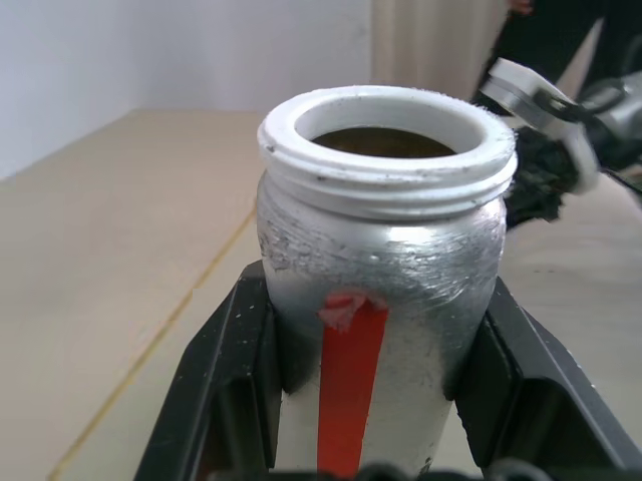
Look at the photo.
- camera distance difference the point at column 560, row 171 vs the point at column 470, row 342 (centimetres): 20.0
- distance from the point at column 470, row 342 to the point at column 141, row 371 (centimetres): 24.7
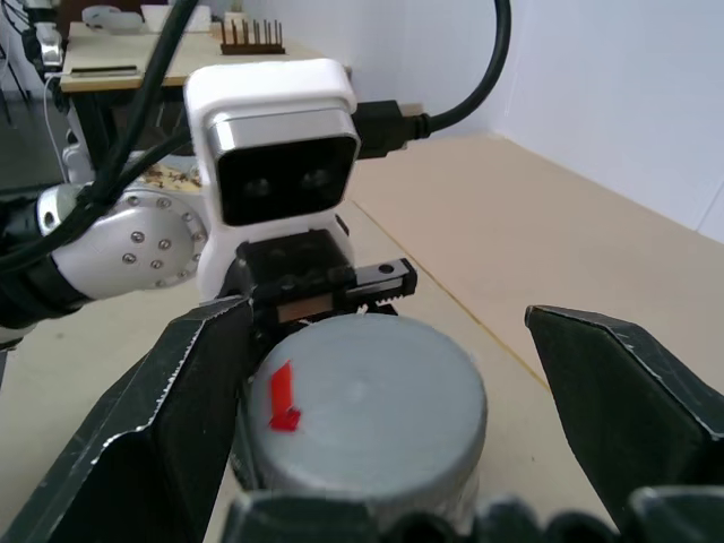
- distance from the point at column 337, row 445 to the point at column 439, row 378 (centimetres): 2.7
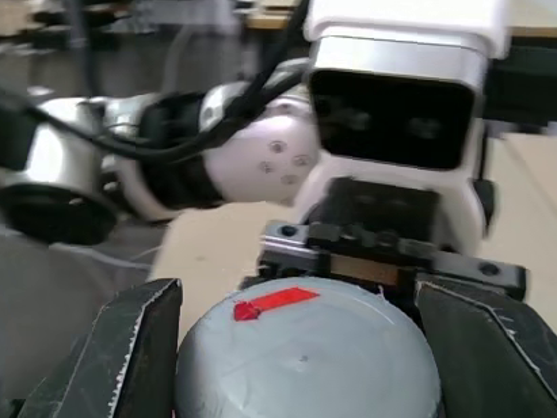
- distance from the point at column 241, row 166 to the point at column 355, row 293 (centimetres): 16.8
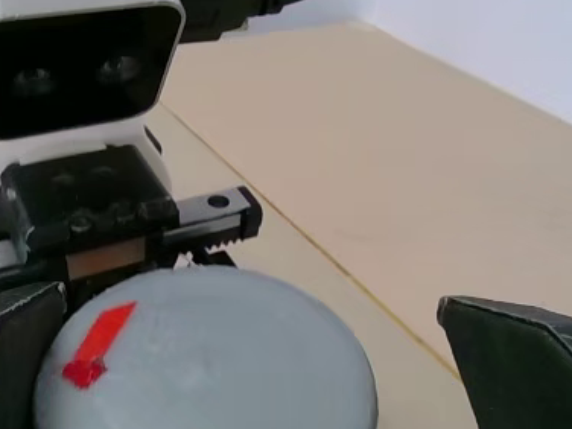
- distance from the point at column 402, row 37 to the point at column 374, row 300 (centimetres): 57.4
